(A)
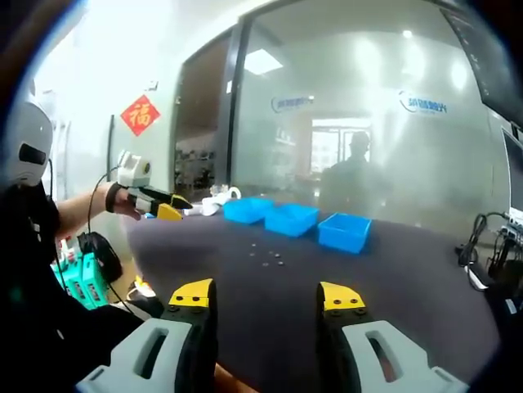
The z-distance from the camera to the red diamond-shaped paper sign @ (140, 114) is 46.5 inches.
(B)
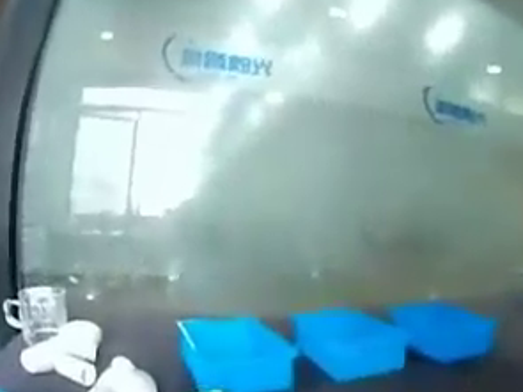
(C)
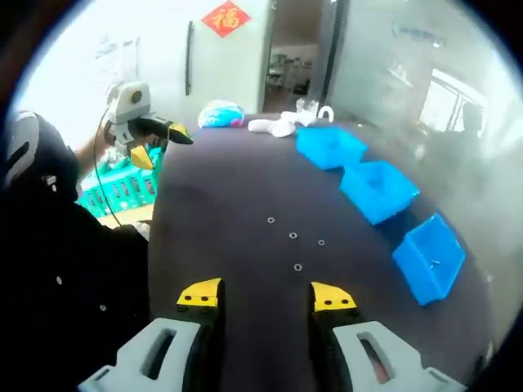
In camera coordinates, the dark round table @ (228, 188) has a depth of 11.6 inches.
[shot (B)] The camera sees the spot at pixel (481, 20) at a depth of 37.9 inches.
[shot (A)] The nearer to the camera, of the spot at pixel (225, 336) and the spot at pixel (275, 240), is the spot at pixel (225, 336).
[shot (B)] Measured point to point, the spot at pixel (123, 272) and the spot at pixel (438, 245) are 30.0 inches apart.
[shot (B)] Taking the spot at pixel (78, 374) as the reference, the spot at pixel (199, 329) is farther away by 5.2 inches.
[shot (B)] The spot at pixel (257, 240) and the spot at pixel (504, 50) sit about 39.2 inches from each other.
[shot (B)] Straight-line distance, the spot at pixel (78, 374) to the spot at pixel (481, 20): 52.1 inches.
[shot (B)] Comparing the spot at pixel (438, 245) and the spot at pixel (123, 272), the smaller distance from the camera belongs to the spot at pixel (123, 272).
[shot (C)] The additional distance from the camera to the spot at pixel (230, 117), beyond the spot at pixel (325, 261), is 10.4 inches.
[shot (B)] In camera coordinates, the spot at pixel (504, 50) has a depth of 38.8 inches.
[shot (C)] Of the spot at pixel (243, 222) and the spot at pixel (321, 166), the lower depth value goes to the spot at pixel (243, 222).
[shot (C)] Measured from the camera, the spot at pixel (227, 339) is 5.2 inches away.
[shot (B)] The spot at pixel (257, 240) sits 30.6 inches from the camera.
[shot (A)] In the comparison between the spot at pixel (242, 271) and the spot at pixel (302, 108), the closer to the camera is the spot at pixel (242, 271).
